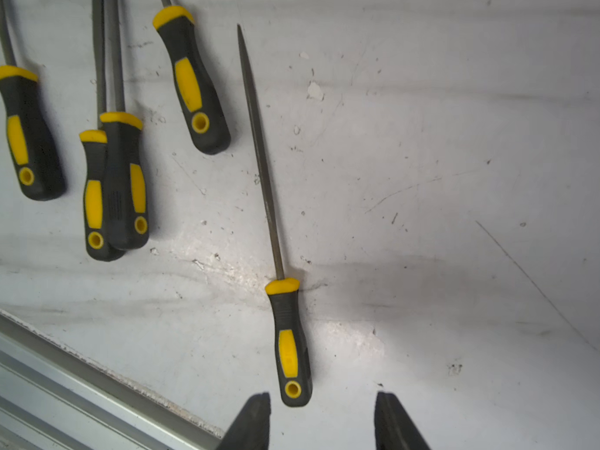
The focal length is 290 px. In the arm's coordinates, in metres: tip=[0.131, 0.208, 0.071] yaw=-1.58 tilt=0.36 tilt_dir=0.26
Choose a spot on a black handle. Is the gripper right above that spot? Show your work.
Black handle: pixel (172, 20)
Where the gripper would land: (338, 330)
Error right in the image ≈ -0.074 m
Error up in the image ≈ 0.137 m
Image right, in the arm's axes = (cos(yaw), sin(yaw)) = (cos(-1.58), sin(-1.58)) = (-0.009, -1.000)
Image up, in the arm's axes = (-sin(yaw), cos(yaw)) = (1.000, -0.009)
Move = error right * image right + error up * image up = -0.074 * (-0.009, -1.000) + 0.137 * (1.000, -0.009) = (0.138, 0.073) m
New position = tip + move = (0.131, 0.208) + (0.138, 0.073) = (0.269, 0.281) m
Distance to move = sqrt(0.138^2 + 0.073^2) = 0.156 m
Lined up (within 0.02 m)? 0.156 >= 0.02, so no
